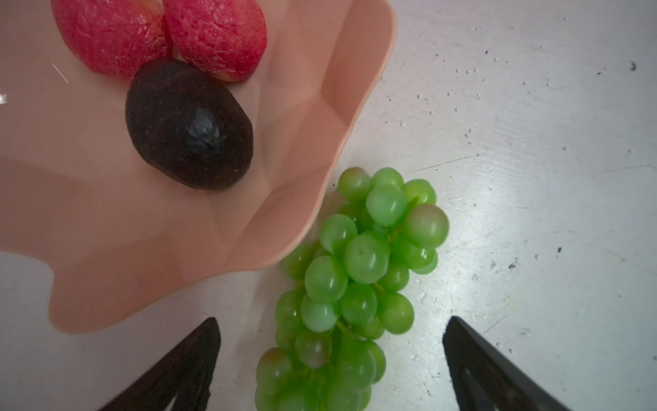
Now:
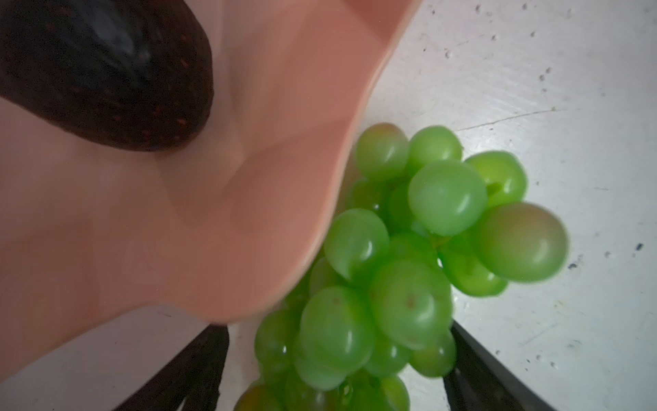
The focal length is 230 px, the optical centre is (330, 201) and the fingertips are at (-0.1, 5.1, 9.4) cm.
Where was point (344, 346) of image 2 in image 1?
[329, 283]
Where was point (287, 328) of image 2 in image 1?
[297, 299]
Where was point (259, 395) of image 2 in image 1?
[276, 353]
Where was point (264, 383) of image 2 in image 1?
[279, 347]
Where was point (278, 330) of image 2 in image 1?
[291, 300]
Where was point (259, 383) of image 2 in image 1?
[275, 347]
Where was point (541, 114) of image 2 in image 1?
[470, 158]
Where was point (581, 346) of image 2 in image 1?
[531, 333]
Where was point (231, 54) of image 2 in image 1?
[262, 132]
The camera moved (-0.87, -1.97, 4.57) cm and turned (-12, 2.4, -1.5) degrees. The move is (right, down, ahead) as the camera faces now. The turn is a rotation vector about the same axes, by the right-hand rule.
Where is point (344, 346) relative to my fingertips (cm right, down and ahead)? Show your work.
Match in image 1: (329, 283)
Lens distortion: small
Corrected for the turn = (329, 283) rotated by (12, -2.4, 1.5) degrees = (318, 232)
Shift in y = 232 - 346 = -114 px
Pixels from centre = 232 - 201 = 31 px
Depth = (focal length * move down - pixels from centre * move ahead) / shift = (230 * (-1.97) - 31 * 4.57) / (-114) = (-453.1 - 141.67) / (-114) = -594.77 / (-114) = 5.2 cm
Right of the camera: about 0.3 cm
Down from the camera: about 3.1 cm
Offset = (right, down, depth) - fingertips = (0.3, 3.1, 5.2) - (-0.1, 5.1, 9.4) = (0.4, -2.0, -4.2) cm
Would closing now pinch that exact spot? no
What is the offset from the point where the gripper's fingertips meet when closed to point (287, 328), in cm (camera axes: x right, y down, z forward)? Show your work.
Match in image 1: (297, 299)
Lens distortion: small
Corrected for the turn = (297, 299) rotated by (12, -2.4, 1.5) degrees = (288, 246)
Shift in y = 246 - 328 = -82 px
Pixels from centre = 246 - 201 = 45 px
Depth = (focal length * move down - pixels from centre * move ahead) / shift = (230 * (-1.97) - 45 * 4.57) / (-82) = (-453.1 - 205.65) / (-82) = -658.75 / (-82) = 8.0 cm
Right of the camera: about -1.5 cm
Down from the camera: about 4.1 cm
Offset = (right, down, depth) - fingertips = (-1.5, 4.1, 8.0) - (-0.1, 5.1, 9.4) = (-1.4, -1.0, -1.4) cm
Would closing now pinch that exact spot? maybe
